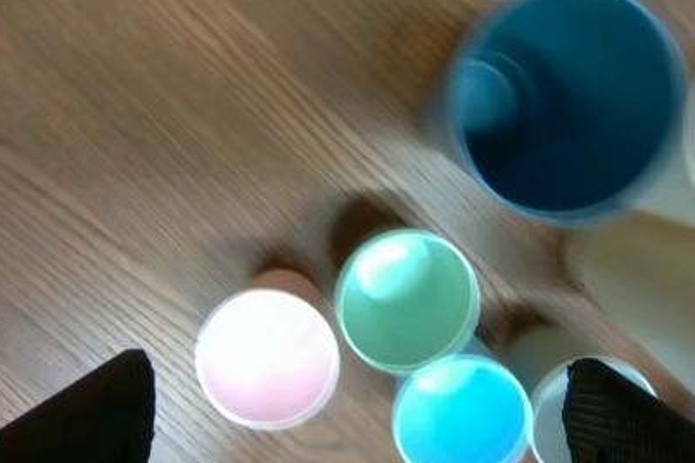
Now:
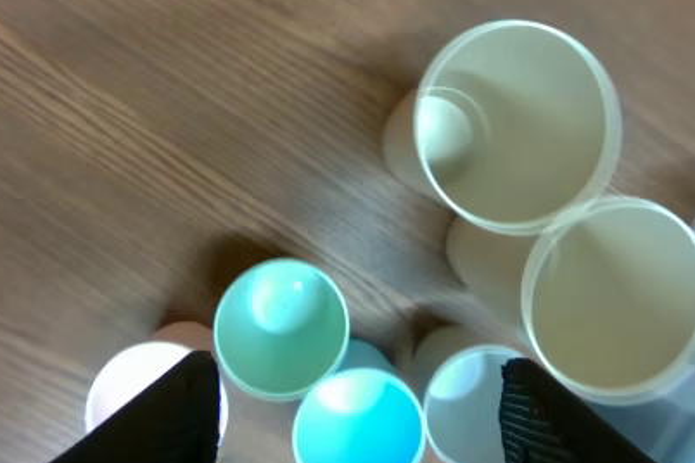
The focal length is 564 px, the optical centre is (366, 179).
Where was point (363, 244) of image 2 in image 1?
[480, 226]
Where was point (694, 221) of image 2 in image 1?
out of view
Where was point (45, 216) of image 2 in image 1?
[168, 137]
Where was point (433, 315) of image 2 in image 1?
[535, 311]
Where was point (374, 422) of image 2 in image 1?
[466, 409]
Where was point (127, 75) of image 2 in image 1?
[274, 6]
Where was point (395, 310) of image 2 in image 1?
[498, 299]
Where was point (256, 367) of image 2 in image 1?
[365, 333]
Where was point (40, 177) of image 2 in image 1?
[169, 96]
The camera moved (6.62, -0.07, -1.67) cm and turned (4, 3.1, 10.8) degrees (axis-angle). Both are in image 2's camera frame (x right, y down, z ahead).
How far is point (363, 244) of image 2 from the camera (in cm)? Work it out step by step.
Match in image 1: (480, 226)
Lens distortion: small
Without the rotation = (480, 226) rotated by (-4, -3.1, -10.8) degrees = (460, 246)
Shift in x = 460 − 363 = 97 px
Pixels from centre = 460 − 366 = 94 px
Depth = (focal length × move right − pixels from centre × move ahead) ÷ shift = (564 × 6.62 − 94 × (-1.67)) ÷ 97 = (3733.68 − (-156.98)) ÷ 97 = 3890.66 ÷ 97 = 40.1 cm
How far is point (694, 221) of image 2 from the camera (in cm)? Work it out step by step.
Match in image 1: out of view, so can't triangulate
Depth ≈ 43.4 cm
